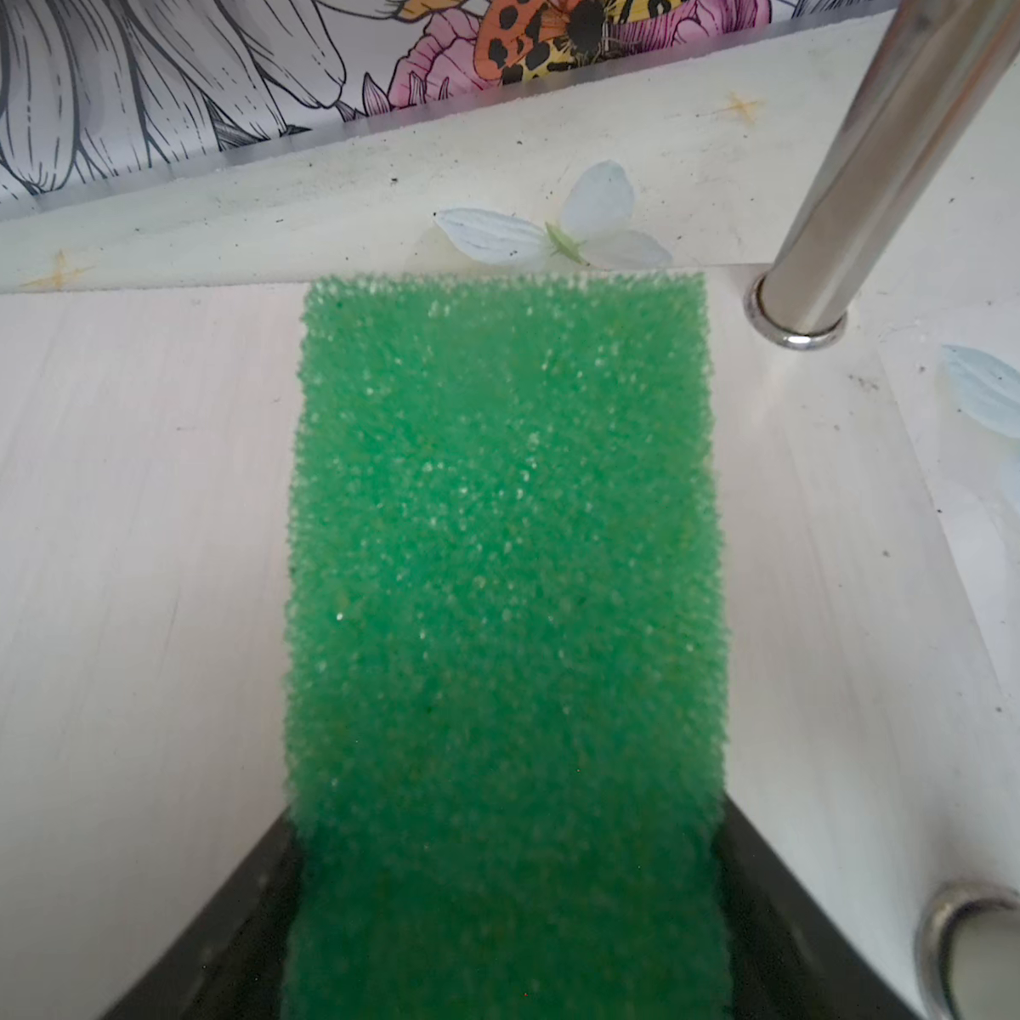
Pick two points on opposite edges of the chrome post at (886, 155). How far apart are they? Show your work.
Real size: about 2.4 cm
Edges: (841, 125), (929, 183)
Size in the image = sqrt((929 - 841)^2 + (183 - 125)^2) = 105 px
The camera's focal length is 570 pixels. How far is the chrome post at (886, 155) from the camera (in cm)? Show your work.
Distance = focal length * real size / size in the image = 570 * 2.4 / 105 = 13.0 cm
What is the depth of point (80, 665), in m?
0.140
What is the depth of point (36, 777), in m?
0.130
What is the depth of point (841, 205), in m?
0.143
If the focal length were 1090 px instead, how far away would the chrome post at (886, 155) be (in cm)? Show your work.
Distance = focal length * real size / size in the image = 1090 * 2.4 / 105 = 24.9 cm
